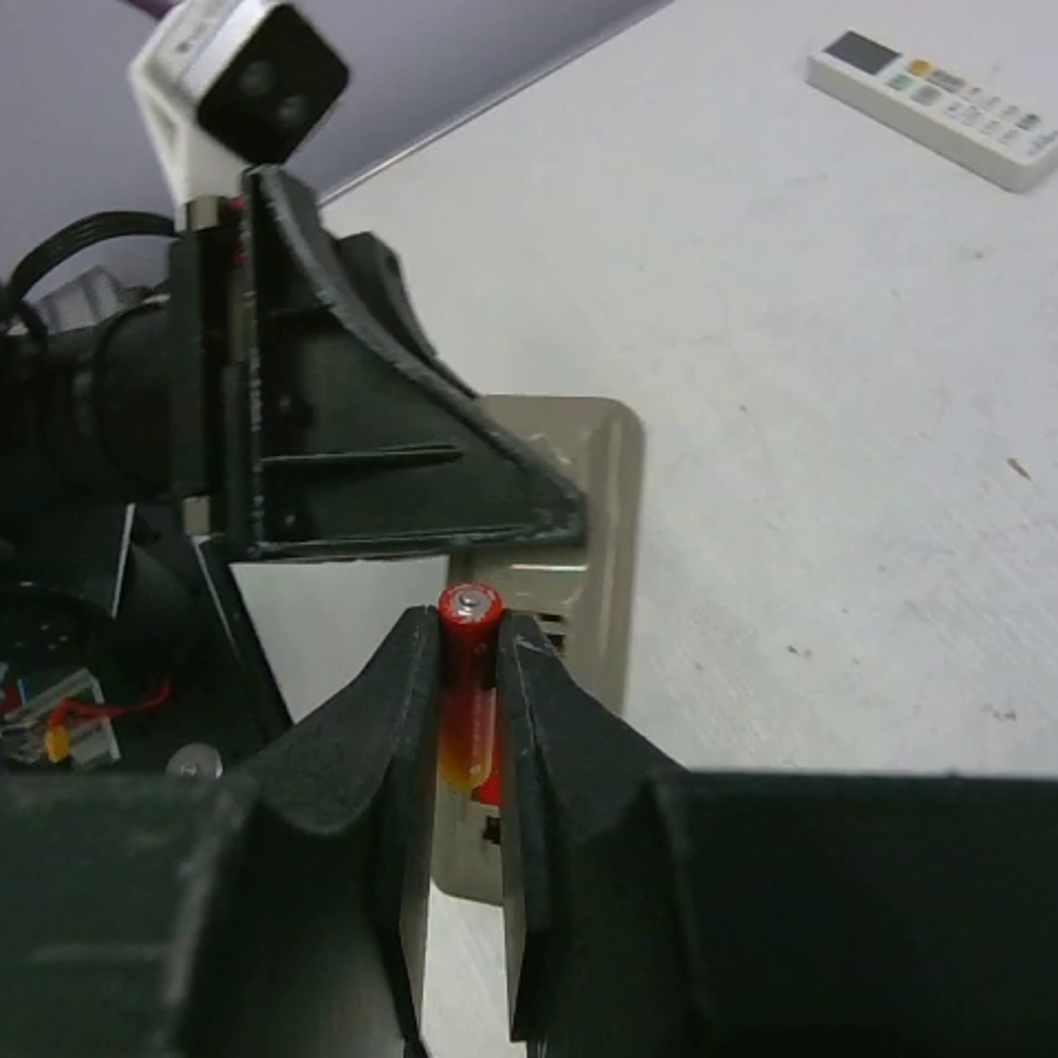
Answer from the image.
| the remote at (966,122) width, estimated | 0.039 m. |
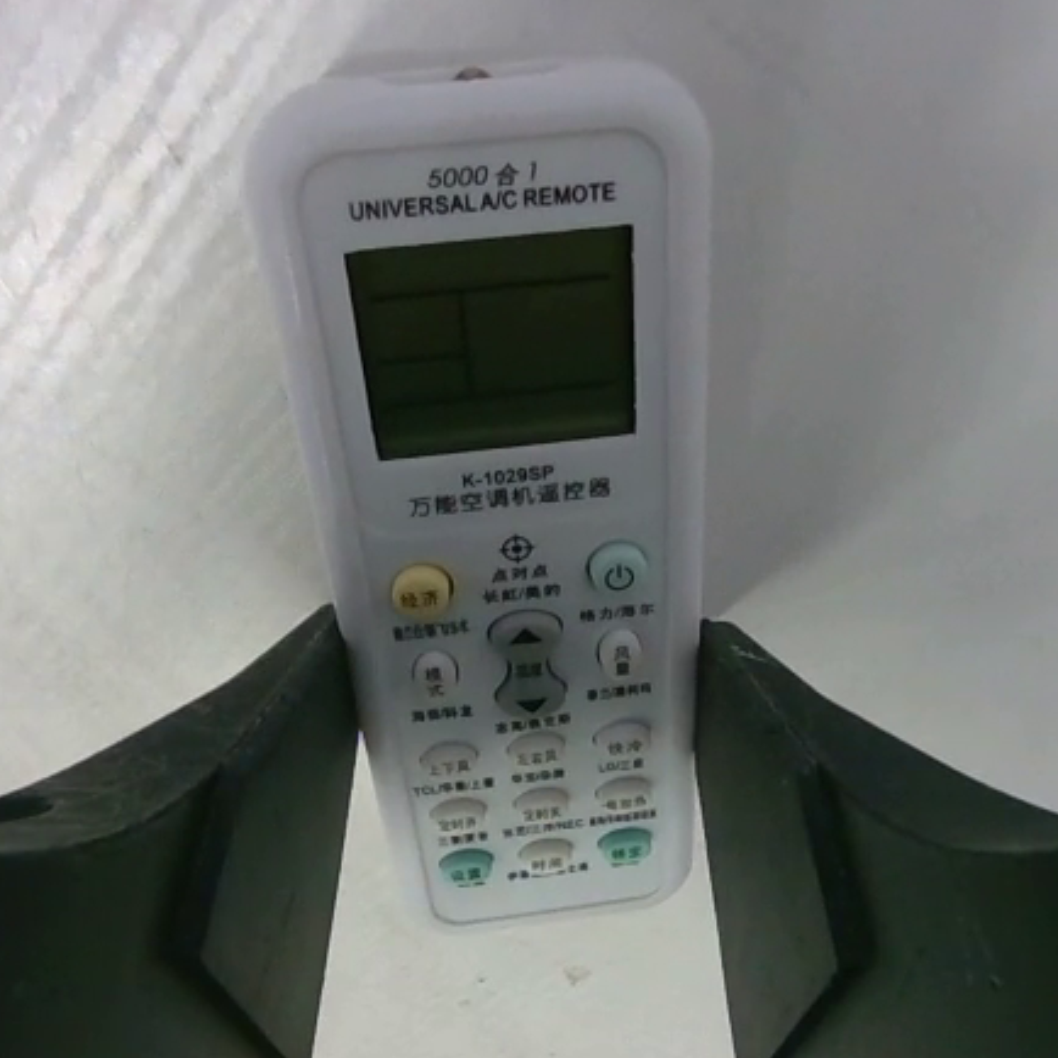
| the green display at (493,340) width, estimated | 0.030 m. |
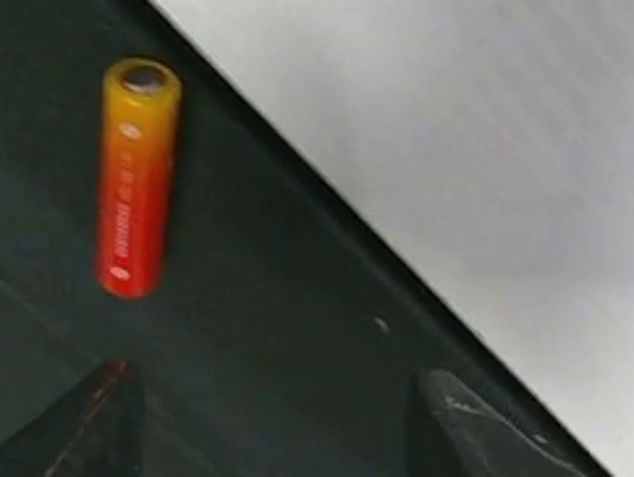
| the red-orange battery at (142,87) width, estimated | 0.010 m. |
